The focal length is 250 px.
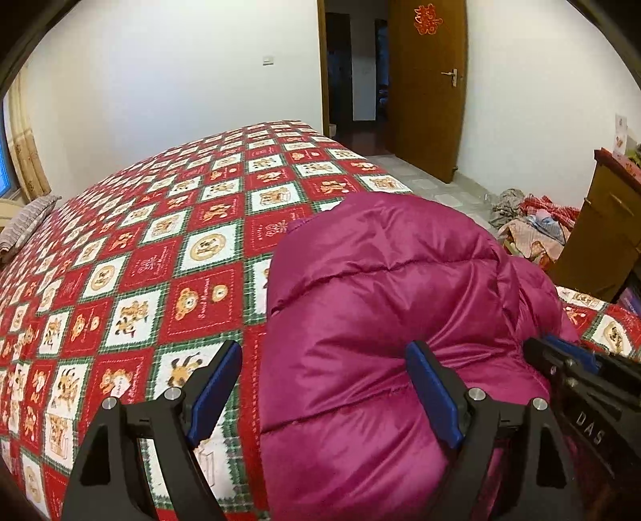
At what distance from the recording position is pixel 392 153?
2.357m

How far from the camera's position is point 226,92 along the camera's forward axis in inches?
53.51

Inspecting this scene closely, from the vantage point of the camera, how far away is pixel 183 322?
7.71 inches

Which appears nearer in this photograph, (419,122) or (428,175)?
(428,175)

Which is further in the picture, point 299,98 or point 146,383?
point 299,98

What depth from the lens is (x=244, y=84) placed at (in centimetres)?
136.6

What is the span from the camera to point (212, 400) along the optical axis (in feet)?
0.240

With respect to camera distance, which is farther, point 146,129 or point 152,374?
point 146,129

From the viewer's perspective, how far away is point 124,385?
14.6cm

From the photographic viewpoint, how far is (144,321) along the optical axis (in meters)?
0.196

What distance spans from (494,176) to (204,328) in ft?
7.269

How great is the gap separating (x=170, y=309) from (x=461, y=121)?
2391 millimetres

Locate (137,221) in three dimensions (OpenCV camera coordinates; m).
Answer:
(-0.345, -0.102, 0.355)

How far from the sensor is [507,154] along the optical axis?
1.339m

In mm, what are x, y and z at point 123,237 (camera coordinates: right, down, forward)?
(-347, -67, 321)

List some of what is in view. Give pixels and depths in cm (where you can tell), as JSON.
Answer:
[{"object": "striped pillow", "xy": [27, 224]}, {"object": "wooden door", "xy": [428, 80], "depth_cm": 166.4}]

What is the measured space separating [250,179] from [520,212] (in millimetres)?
1736

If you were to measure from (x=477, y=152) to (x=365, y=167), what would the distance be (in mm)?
1948
